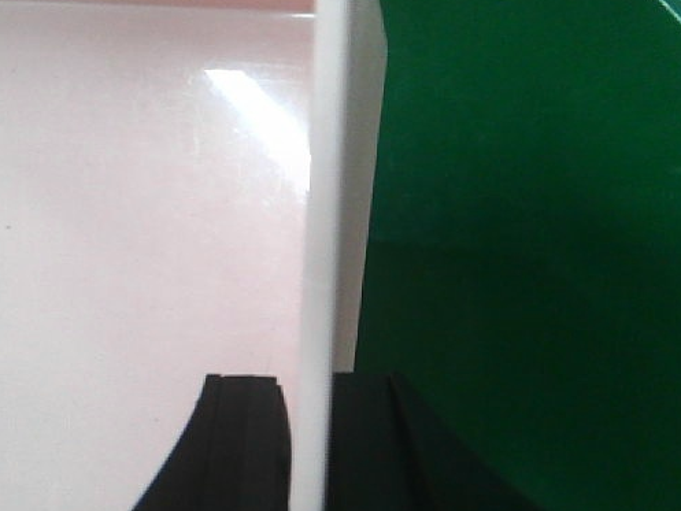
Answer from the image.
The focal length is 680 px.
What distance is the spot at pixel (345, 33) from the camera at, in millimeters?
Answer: around 99 millimeters
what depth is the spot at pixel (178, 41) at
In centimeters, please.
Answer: around 21.3 centimeters
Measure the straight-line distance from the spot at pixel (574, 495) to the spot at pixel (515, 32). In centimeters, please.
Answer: around 21.6 centimeters
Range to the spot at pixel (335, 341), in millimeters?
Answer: around 103 millimeters
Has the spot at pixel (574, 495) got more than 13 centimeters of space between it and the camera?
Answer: yep
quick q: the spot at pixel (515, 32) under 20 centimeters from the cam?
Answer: nope
